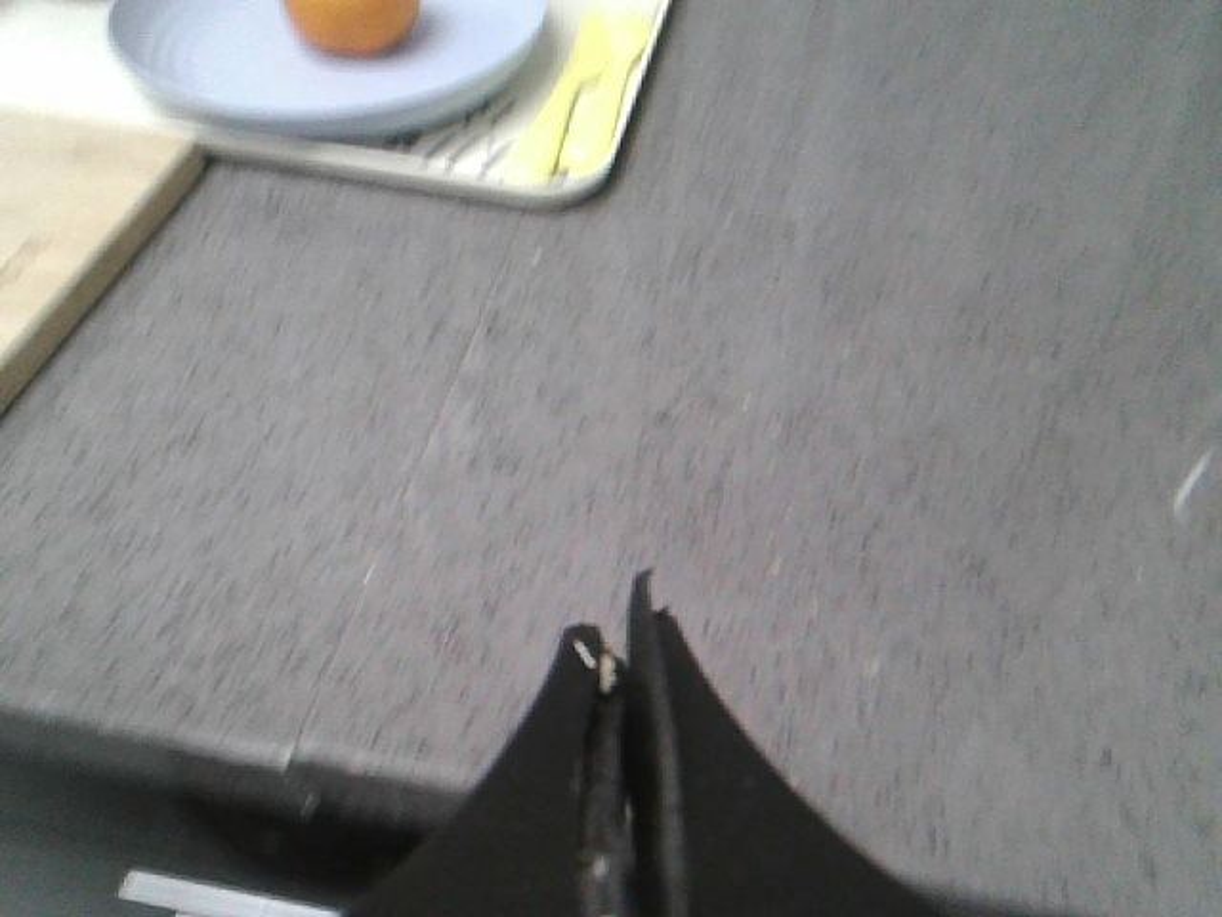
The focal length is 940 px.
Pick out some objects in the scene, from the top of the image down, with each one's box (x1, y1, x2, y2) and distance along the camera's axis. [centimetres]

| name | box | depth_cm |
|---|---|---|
| light blue plate | [109, 0, 548, 138] | 51.3 |
| white tray | [0, 0, 670, 206] | 51.1 |
| yellow knife | [506, 13, 609, 183] | 45.4 |
| wooden cutting board | [0, 109, 204, 413] | 40.8 |

